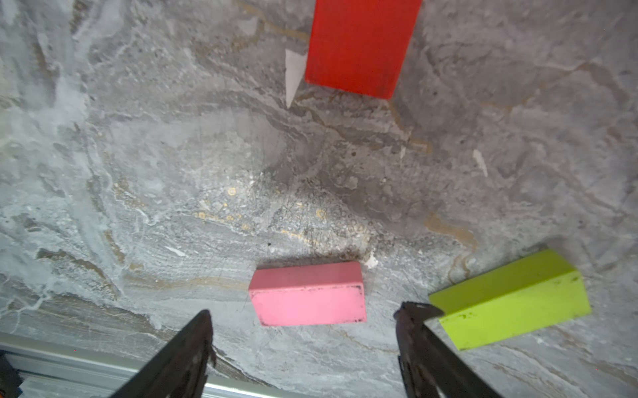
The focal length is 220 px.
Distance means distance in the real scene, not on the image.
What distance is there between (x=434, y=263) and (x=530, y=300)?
0.041 metres

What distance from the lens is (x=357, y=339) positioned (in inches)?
5.79

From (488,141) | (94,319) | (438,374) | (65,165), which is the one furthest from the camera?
(94,319)

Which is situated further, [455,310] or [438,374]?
[455,310]

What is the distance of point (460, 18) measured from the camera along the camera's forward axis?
0.073 metres

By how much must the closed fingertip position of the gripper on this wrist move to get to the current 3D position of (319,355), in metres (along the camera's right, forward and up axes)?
(0.009, 0.063, -0.055)

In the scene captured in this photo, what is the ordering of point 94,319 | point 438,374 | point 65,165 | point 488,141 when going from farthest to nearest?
point 94,319 > point 65,165 > point 488,141 > point 438,374

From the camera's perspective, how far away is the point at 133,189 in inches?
4.36

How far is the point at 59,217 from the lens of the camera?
123 mm

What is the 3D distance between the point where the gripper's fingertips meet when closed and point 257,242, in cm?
4.5

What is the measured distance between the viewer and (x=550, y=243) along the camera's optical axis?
0.105m

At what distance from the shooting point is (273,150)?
9.6cm

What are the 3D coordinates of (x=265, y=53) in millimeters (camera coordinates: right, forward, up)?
(-15, 81, 48)

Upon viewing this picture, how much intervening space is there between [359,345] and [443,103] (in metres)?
0.143

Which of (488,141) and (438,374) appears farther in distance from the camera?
(488,141)

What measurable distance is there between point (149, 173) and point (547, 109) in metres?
0.166

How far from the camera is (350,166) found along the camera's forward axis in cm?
9.7

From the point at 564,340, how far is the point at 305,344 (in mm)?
155

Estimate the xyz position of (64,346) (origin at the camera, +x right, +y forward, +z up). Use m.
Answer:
(-0.197, 0.182, -0.115)

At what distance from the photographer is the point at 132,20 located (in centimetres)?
8.0

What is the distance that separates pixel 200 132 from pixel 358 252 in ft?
0.302

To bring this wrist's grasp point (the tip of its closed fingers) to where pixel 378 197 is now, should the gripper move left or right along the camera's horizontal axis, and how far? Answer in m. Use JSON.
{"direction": "right", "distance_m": 0.032}

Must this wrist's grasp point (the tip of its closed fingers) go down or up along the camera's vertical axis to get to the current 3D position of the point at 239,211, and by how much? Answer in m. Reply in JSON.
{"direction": "up", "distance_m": 0.044}

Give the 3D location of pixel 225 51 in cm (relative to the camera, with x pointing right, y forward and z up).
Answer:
(-3.0, 8.2, 5.0)

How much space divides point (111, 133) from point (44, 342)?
20.5cm

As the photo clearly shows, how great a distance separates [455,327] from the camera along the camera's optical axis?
0.113 m
